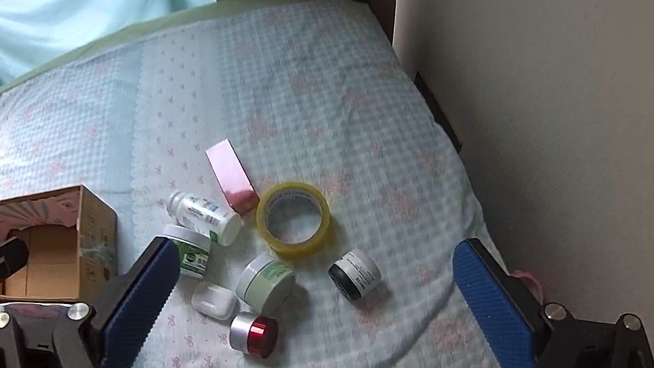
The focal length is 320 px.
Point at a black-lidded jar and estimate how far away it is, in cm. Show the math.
Pixel: (356, 275)
Edge pixels: (337, 288), (373, 261)
Apparent size = sqrt((373 - 337)^2 + (288 - 261)^2) = 45 px
True size ≈ 5.1 cm
Depth = focal length * true size / apparent size = 320 * 5.1 / 45 = 36.3 cm
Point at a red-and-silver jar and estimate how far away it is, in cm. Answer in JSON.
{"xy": [254, 333], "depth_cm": 31.7}
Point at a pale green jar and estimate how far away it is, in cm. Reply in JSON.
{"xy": [267, 280], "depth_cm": 33.7}
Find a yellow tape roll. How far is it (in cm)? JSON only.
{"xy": [296, 219], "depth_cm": 43.7}
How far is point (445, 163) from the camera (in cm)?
47.2
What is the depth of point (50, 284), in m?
0.370
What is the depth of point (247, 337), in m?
0.313
